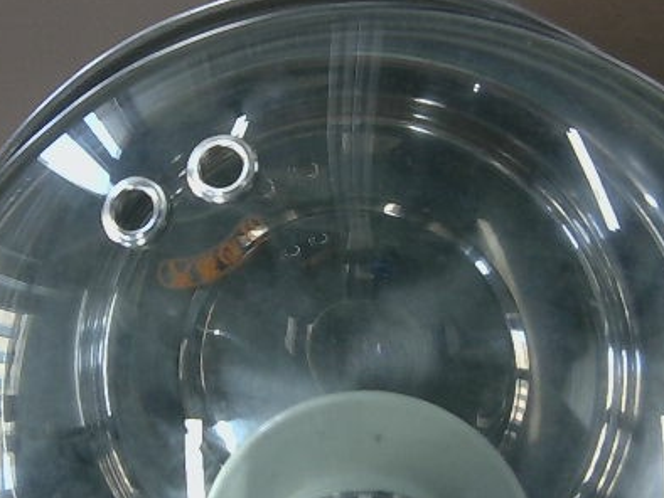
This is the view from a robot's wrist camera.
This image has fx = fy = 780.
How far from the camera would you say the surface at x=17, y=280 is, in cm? about 20.4cm
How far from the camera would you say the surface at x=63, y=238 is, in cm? about 20.8cm
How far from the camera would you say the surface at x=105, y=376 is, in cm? about 23.0cm
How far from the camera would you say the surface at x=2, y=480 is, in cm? about 21.0cm
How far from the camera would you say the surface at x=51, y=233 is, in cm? about 20.5cm
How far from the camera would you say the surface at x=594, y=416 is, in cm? about 23.4cm
